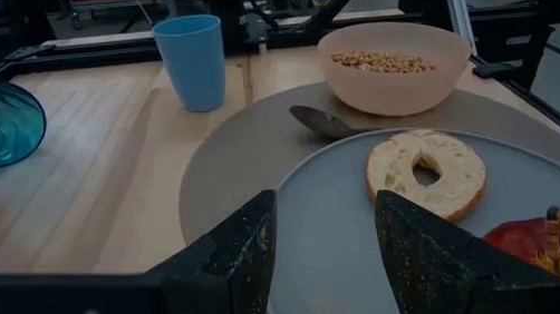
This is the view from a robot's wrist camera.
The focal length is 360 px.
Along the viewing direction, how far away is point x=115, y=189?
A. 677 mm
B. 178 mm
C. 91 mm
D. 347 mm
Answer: D
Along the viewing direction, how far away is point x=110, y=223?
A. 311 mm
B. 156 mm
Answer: A
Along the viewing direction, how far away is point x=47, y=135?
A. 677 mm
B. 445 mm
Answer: B
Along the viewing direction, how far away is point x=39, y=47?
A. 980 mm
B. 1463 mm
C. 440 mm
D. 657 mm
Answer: D
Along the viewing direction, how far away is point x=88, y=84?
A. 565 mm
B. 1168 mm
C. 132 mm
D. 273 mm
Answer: A
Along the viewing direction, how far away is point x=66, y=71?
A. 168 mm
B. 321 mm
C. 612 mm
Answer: C
